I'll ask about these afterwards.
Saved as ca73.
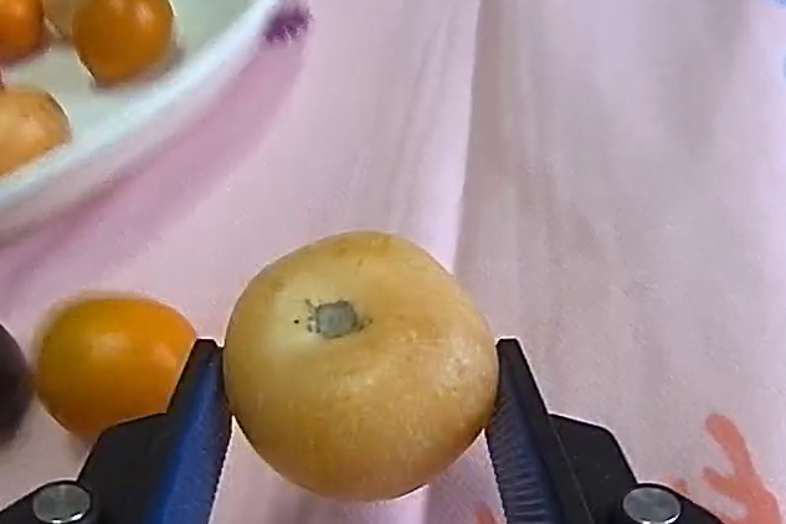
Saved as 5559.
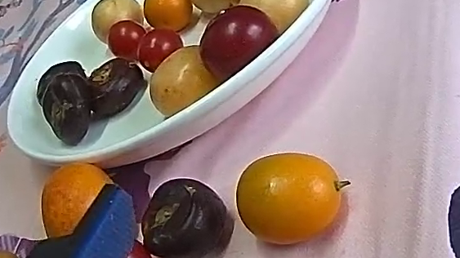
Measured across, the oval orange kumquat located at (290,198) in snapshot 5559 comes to 0.041 metres.
